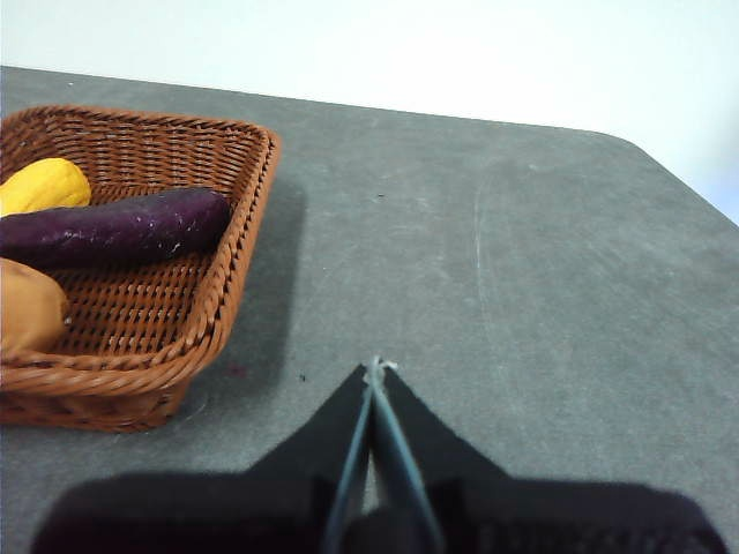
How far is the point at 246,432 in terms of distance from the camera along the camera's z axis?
25.5 centimetres

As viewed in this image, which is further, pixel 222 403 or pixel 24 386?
pixel 222 403

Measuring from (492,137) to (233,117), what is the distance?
330 millimetres

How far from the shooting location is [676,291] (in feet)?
1.37

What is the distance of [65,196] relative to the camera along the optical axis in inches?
12.96

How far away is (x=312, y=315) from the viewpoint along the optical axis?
1.104 feet

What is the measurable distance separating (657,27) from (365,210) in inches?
19.83

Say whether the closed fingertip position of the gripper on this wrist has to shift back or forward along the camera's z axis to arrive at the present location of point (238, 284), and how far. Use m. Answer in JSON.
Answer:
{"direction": "forward", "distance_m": 0.120}

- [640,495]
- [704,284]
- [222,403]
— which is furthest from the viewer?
[704,284]

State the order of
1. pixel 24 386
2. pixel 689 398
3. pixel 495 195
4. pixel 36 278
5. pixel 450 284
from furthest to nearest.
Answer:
pixel 495 195 > pixel 450 284 > pixel 689 398 > pixel 36 278 > pixel 24 386

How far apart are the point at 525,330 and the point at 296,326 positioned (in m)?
0.15

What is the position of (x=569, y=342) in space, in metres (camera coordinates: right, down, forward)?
(0.127, 0.044, 0.347)

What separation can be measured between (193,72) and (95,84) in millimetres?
120

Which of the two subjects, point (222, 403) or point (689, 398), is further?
point (689, 398)

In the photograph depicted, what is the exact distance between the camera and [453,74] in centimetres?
70.7

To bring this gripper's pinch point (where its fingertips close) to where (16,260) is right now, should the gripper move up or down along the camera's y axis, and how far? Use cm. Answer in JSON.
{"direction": "up", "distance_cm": 3.3}

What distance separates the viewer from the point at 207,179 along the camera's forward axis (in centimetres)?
42.7

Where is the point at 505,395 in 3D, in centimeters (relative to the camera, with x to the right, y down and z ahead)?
(7.2, 6.9, 29.9)

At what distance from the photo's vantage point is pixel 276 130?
0.61 m

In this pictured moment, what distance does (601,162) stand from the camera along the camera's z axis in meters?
0.66

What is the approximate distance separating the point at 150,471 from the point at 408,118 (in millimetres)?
583

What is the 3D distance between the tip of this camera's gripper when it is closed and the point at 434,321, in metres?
0.22

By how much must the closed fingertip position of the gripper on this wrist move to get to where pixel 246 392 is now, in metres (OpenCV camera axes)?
(-0.070, 0.036, 0.142)

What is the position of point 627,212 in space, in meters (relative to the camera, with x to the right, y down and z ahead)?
(0.254, -0.064, 0.534)

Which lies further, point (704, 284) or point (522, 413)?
point (704, 284)

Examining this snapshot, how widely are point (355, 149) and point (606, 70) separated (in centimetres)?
38.2

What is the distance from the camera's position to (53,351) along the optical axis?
26.9cm
